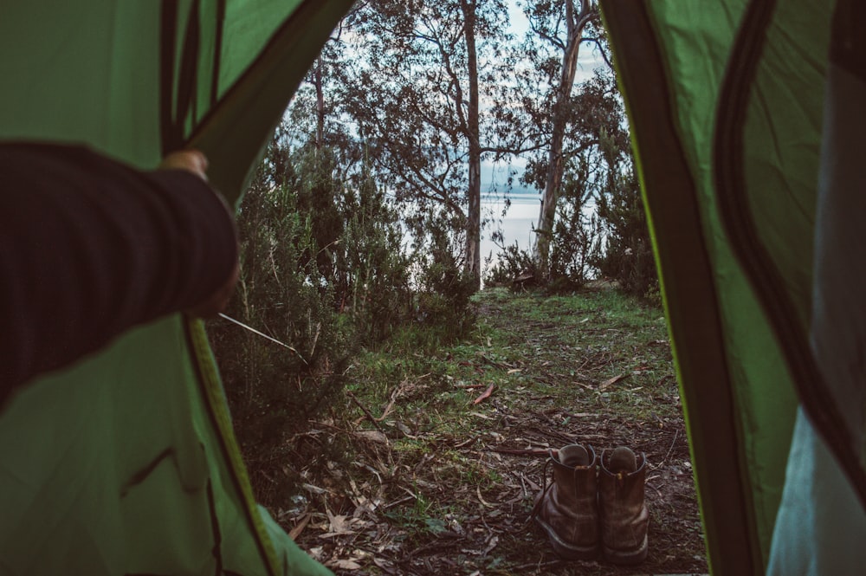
From where this photo was taken, how far away is the brown leather boot at column 623, row 506 (feet)? -> about 4.9 ft
